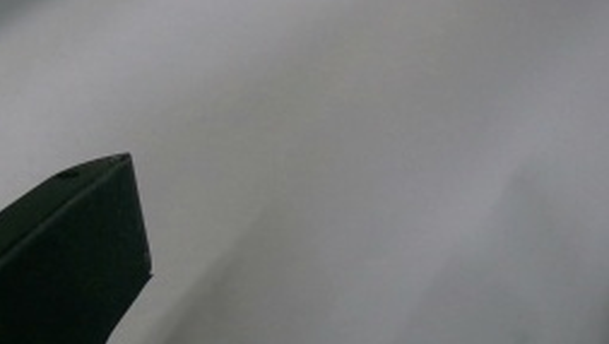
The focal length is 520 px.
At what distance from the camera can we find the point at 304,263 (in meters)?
0.120

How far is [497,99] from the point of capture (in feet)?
0.454

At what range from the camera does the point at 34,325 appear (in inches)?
2.67

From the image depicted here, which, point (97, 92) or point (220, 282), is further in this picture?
point (97, 92)

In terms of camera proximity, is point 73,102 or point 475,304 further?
point 73,102

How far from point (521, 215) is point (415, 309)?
3.5cm

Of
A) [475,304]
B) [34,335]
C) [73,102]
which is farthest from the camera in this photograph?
[73,102]

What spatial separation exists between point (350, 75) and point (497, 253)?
0.204 feet

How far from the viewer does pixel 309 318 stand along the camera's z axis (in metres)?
0.114

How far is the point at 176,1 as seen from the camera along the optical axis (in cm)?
16.3

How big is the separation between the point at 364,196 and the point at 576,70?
0.236 feet

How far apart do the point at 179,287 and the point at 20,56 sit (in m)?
0.086

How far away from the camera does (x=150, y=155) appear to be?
0.138 m

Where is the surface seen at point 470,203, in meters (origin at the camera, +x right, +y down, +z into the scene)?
(0.041, 0.008, 0.125)

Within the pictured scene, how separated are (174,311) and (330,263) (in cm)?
3.6

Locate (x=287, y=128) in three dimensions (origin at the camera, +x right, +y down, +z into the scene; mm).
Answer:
(-4, -11, 139)

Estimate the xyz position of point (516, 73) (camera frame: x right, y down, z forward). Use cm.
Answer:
(6.0, -2.8, 14.2)

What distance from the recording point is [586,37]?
147 millimetres

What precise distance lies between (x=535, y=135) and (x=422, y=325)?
5.9 cm

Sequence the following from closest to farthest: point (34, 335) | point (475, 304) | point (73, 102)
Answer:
point (34, 335) → point (475, 304) → point (73, 102)

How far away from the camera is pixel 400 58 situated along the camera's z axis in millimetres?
147

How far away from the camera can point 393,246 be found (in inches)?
4.75

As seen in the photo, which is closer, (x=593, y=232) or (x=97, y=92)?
(x=593, y=232)
